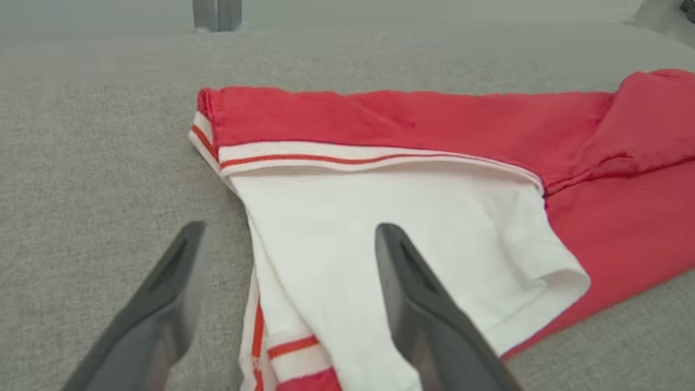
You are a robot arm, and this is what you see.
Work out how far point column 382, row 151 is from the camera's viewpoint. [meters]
~0.222 meters
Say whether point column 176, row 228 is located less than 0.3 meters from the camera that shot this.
yes
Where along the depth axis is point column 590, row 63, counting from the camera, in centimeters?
~44.1 centimeters
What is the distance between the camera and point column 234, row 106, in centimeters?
~21.3 centimeters
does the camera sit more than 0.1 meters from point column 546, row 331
yes
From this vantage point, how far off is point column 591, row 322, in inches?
~8.3 inches
